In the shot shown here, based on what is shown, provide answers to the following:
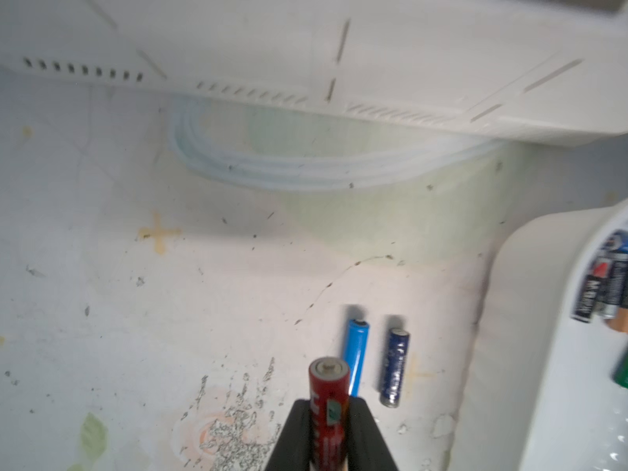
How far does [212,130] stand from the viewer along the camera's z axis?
0.520 ft

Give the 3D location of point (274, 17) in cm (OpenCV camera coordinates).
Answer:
(-1.2, -6.3, 8.5)

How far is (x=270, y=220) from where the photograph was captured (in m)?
0.164

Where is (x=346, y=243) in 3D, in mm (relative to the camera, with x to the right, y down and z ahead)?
(21, 6, 167)

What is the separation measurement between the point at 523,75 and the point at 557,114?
1.84 inches

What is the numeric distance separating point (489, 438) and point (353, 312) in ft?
0.330

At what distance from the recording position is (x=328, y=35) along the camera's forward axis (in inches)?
3.56

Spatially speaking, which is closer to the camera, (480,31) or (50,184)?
(480,31)

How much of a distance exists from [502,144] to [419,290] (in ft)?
0.334

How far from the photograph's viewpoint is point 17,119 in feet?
0.510

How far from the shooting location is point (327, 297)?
0.170m

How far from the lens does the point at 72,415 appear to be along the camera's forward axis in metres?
0.172

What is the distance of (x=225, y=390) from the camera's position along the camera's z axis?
17.4cm

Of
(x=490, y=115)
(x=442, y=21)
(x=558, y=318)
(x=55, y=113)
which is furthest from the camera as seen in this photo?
(x=55, y=113)

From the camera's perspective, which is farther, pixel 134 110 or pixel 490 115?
pixel 134 110

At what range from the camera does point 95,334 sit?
168mm

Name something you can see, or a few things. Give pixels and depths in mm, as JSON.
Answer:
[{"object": "red battery", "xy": [328, 391], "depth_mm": 76}, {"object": "light blue battery", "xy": [356, 347], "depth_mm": 161}, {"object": "dark blue battery", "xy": [395, 363], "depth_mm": 163}]

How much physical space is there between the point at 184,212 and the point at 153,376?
0.330 ft
